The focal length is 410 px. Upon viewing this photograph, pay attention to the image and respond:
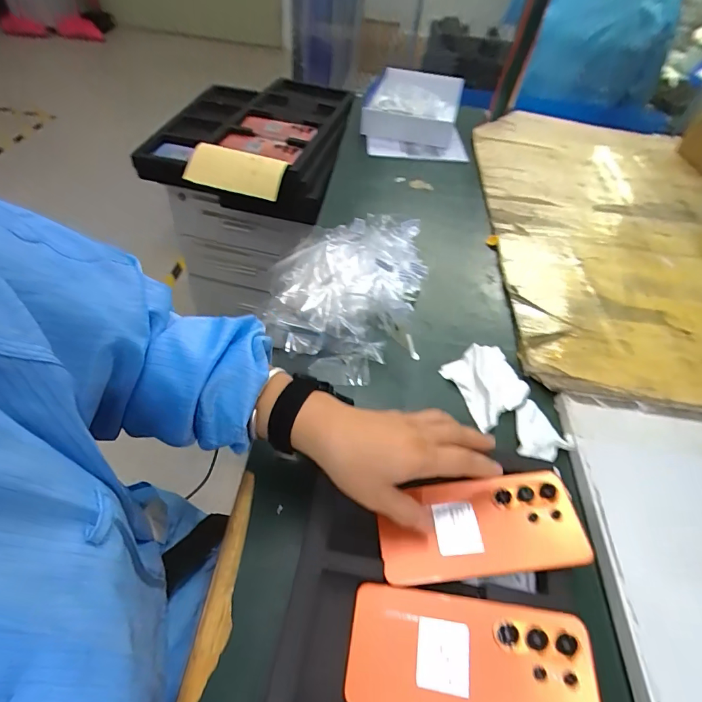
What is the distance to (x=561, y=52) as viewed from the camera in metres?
0.843

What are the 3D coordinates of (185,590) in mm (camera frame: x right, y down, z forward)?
(-154, 222, 381)

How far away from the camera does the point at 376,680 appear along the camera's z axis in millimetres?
293

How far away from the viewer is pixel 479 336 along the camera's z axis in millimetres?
533

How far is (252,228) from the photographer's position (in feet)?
2.944

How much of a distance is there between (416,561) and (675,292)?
0.556 metres

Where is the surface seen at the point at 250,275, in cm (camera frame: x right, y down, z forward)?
(-25.0, -18.8, 102.0)

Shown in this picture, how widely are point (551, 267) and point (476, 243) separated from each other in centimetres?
11.7

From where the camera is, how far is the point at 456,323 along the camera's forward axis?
550mm

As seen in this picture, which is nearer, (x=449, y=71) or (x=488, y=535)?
(x=488, y=535)

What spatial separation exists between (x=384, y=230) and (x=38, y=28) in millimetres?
1895

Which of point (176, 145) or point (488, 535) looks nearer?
point (488, 535)

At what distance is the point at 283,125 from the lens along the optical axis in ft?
2.502

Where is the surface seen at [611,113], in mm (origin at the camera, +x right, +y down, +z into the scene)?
(574, -524, 908)

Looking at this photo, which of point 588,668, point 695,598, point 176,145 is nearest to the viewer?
point 588,668

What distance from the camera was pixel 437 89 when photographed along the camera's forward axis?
777 mm

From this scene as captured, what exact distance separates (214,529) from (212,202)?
0.640m

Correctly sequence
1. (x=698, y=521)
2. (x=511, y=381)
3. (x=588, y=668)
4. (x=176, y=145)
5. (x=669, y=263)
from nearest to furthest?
(x=588, y=668) < (x=698, y=521) < (x=511, y=381) < (x=669, y=263) < (x=176, y=145)

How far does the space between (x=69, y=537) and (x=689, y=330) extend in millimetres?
696

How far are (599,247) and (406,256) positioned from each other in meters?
0.354

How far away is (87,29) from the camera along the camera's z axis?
1.431 m

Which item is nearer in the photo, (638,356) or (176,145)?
(638,356)

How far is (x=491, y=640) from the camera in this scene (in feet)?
0.989
